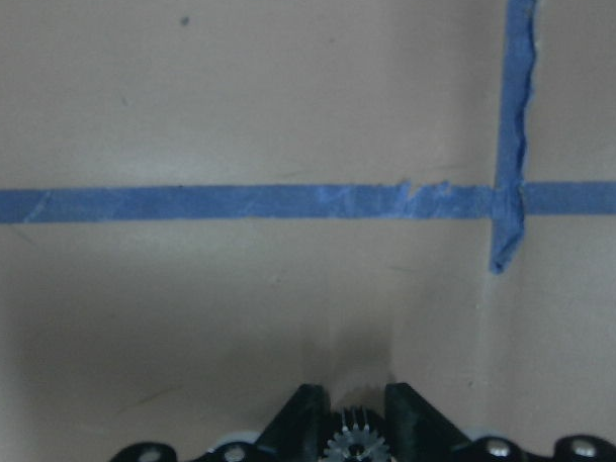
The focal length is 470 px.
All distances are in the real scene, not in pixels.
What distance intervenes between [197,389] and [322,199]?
7.3cm

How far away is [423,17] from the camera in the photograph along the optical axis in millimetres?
128

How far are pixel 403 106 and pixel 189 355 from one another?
0.099m

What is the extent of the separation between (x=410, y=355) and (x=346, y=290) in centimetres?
2.9

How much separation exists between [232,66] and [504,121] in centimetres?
7.9

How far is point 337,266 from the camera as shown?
0.464 feet

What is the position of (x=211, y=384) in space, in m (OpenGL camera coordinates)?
(-0.031, -0.049, -0.149)

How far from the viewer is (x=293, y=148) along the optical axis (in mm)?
135

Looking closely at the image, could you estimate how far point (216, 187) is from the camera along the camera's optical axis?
138mm

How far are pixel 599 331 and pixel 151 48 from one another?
0.520 feet

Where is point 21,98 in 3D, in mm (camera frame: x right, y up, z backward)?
(-81, 37, -134)

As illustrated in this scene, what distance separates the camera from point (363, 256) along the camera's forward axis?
0.141m

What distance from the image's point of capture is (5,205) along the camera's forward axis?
5.49 inches

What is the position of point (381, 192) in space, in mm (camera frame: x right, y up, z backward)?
(22, 11, -137)

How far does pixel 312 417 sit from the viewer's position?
0.443ft

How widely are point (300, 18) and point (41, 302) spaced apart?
0.375ft

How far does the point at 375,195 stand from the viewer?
0.451 feet

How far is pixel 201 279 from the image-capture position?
14.3 cm
